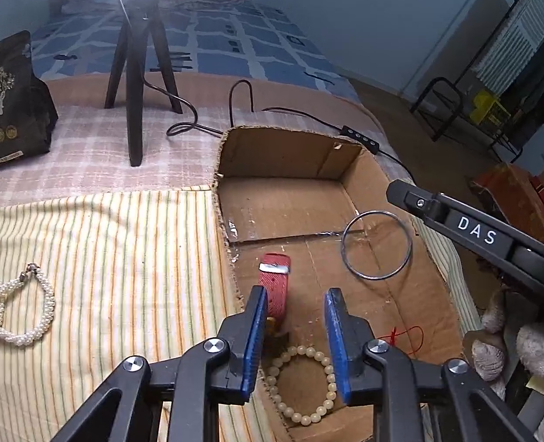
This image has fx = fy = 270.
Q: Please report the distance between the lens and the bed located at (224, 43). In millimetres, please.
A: 564 mm
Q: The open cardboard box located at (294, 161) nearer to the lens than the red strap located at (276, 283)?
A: No
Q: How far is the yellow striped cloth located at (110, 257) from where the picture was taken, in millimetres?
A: 195 mm
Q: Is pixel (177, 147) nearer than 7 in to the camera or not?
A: No
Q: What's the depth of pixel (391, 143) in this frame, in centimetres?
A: 123.2 cm
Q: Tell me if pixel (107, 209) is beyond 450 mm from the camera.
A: No
